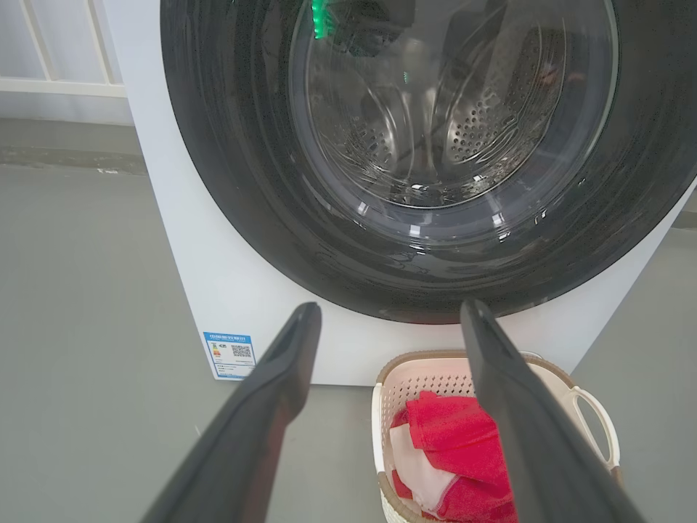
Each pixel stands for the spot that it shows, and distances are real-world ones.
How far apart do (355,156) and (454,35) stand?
0.15 metres

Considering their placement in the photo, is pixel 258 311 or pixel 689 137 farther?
pixel 258 311

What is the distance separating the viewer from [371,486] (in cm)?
50.4

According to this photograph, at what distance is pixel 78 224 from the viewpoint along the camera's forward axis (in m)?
0.97

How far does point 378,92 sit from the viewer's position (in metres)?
0.36

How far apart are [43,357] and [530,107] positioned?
2.832ft

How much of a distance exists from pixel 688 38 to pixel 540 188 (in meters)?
0.18

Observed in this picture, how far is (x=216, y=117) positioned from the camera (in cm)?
32.1

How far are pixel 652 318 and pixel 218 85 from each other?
1012 mm

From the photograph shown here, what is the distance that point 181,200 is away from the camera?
413 millimetres

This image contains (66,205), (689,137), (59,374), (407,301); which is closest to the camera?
(689,137)

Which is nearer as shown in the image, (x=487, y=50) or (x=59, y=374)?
(x=487, y=50)

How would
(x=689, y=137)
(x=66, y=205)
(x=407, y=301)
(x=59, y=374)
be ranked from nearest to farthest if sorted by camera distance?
(x=689, y=137) → (x=407, y=301) → (x=59, y=374) → (x=66, y=205)

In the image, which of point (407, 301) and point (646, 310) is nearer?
point (407, 301)

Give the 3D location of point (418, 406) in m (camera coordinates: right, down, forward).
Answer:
(0.103, 0.213, 0.516)

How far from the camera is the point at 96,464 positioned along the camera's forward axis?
0.54m

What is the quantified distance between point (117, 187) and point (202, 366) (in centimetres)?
74.8

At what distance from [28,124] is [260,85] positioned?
1334mm

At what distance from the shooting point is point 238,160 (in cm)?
34.8

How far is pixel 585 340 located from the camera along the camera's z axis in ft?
1.67

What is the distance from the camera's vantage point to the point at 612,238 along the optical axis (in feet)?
1.16

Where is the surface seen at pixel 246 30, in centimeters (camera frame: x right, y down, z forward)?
(-8.3, -18.9, 29.1)

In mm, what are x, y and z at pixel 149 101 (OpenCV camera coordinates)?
(-190, -153, 352)
